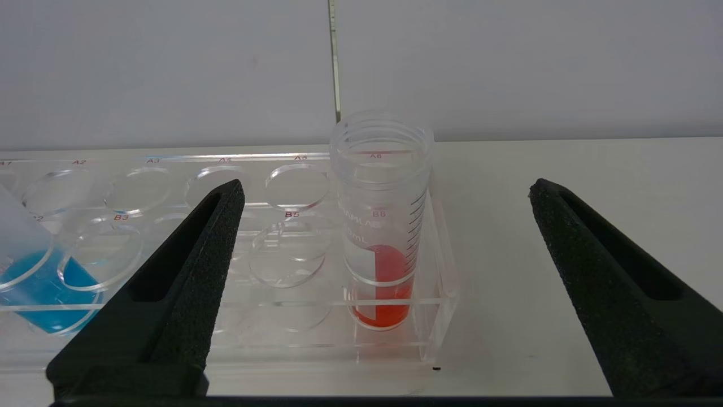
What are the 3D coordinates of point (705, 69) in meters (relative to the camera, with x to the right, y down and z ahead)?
(0.274, -0.103, 0.285)

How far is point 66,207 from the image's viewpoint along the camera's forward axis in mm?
272

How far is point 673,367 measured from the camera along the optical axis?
62 millimetres

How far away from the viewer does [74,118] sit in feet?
0.966

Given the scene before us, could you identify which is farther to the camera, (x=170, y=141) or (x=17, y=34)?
(x=170, y=141)

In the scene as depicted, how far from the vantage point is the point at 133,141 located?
0.310 metres

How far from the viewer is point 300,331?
205 millimetres

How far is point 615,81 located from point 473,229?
6.83 inches

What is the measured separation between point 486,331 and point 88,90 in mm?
329

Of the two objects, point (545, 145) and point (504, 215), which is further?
point (545, 145)

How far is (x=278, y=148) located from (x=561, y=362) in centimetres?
24.6

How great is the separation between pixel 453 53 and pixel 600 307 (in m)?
0.227

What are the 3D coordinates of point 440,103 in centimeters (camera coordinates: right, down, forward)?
(6.8, -8.0, 29.9)

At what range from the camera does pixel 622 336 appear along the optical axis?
2.95 inches

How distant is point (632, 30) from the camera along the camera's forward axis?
25.9 cm

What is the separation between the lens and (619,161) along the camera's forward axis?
0.312 meters

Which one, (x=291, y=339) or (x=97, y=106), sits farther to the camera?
(x=97, y=106)
